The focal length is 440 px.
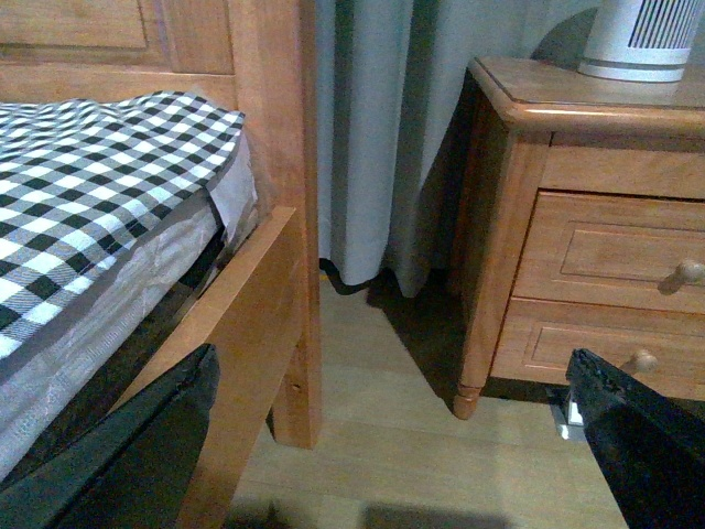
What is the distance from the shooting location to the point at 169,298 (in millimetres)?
276

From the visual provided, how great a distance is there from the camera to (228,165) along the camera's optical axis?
1.124 feet

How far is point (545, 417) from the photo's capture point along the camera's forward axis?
705 mm

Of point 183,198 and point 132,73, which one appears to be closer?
point 183,198

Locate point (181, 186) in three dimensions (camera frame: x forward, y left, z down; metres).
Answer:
(0.272, 0.106, -0.052)

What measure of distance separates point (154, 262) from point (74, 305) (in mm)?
60

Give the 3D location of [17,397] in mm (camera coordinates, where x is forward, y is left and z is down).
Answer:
(172, 132, 50)

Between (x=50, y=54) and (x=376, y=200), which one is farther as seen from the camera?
(x=376, y=200)

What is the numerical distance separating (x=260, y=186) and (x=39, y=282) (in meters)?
0.255

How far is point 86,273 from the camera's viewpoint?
0.656 ft

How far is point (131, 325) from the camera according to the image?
23.7 centimetres

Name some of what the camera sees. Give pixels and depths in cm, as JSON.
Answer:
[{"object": "checked blanket", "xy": [88, 186], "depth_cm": 23.8}]

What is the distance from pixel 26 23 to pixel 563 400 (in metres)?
0.846

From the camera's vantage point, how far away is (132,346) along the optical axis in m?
0.244

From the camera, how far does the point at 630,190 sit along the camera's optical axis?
450mm

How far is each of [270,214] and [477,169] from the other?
0.433 m

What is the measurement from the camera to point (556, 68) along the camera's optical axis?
62.7 cm

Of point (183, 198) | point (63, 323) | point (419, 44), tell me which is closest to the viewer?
point (63, 323)
